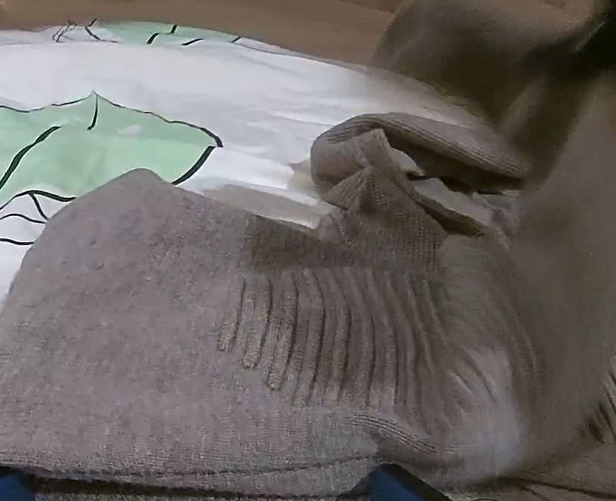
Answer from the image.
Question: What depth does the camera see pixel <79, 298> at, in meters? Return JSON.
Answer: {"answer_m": 0.152}

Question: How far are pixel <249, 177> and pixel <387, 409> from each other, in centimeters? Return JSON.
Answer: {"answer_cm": 23.6}

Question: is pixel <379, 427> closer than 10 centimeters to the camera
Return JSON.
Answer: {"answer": false}

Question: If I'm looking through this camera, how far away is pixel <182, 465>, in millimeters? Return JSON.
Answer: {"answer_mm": 121}

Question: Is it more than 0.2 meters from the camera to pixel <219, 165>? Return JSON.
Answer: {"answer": true}

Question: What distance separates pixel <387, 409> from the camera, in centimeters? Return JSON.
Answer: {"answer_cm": 14.0}

